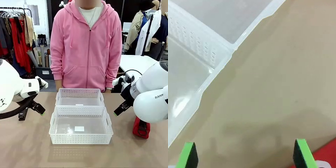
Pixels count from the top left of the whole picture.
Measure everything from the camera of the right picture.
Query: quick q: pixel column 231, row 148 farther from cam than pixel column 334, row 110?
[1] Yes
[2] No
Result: [2] No
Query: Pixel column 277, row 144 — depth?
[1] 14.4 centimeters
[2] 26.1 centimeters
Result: [2] 26.1 centimeters
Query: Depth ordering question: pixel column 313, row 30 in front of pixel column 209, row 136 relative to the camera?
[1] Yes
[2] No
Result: [2] No
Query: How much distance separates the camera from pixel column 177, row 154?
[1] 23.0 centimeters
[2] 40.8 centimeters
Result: [1] 23.0 centimeters
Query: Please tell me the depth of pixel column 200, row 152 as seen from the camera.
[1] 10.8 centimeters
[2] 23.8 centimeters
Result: [2] 23.8 centimeters
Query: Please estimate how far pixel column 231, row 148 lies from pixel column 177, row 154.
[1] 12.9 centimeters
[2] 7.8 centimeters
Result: [2] 7.8 centimeters
